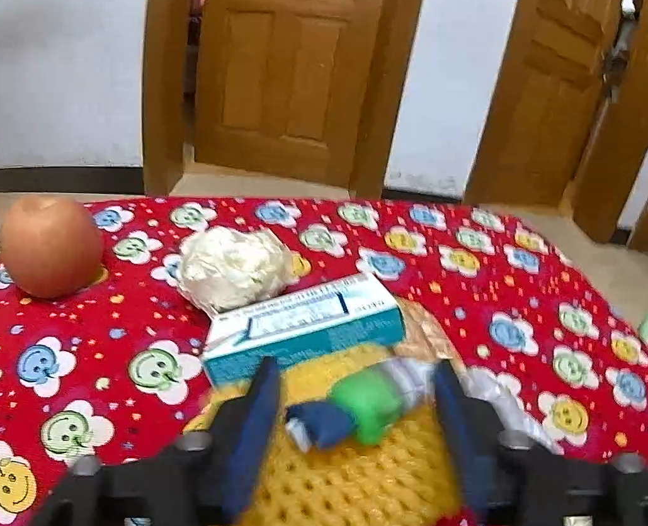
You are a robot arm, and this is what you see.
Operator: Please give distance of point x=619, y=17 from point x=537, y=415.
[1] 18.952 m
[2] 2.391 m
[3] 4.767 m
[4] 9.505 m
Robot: 2
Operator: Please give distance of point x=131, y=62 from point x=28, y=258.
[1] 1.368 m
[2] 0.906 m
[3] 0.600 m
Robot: 1
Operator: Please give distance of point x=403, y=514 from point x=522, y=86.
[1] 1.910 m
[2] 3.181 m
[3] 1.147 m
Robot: 1
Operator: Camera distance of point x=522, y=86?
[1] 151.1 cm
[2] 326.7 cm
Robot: 1
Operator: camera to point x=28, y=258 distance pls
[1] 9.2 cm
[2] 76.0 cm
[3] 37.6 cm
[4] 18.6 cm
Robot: 4
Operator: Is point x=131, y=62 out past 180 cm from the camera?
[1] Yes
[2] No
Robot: 2
